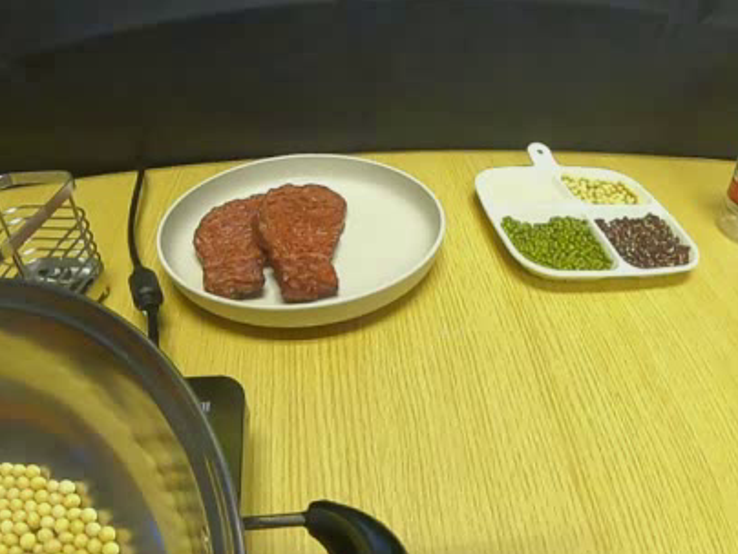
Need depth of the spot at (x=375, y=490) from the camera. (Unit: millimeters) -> 265mm
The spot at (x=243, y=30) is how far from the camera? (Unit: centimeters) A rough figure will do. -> 46cm
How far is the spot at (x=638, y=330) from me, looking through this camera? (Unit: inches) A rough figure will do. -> 14in
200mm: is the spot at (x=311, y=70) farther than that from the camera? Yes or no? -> Yes
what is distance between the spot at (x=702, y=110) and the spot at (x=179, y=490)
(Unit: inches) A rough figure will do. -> 24in
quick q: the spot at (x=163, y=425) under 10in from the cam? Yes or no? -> Yes
